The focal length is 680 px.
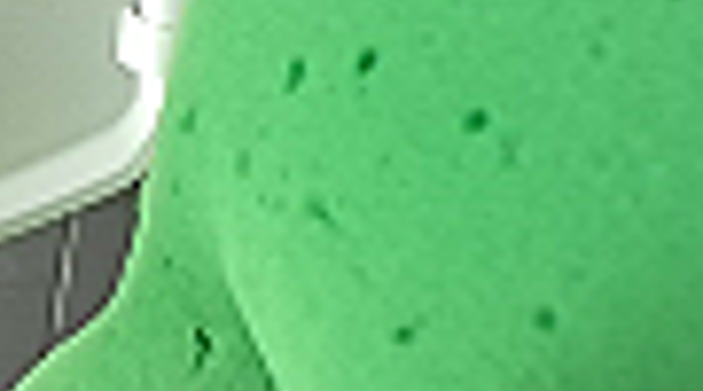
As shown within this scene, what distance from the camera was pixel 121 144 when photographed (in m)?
0.227

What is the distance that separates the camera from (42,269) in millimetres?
645

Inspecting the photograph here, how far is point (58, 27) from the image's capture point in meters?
0.209

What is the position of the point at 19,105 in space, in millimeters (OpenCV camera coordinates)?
(-111, -30, 214)

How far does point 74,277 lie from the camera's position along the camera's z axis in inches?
26.50

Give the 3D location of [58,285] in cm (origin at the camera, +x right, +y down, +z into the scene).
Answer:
(-29.8, 9.2, 66.6)

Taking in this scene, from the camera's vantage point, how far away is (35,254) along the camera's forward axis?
62.8 centimetres

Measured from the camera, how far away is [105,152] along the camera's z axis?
226 millimetres

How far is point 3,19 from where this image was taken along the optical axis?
0.661 ft

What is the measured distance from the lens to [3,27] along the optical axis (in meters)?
0.203

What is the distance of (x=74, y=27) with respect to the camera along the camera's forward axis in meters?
0.210
